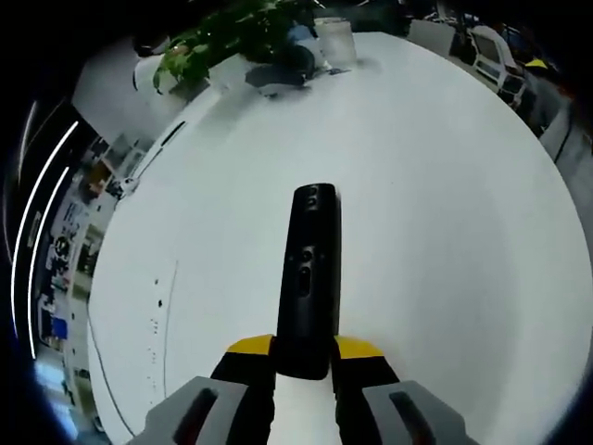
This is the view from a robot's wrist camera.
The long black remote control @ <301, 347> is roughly 42mm across.
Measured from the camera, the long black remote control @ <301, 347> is 118mm away.
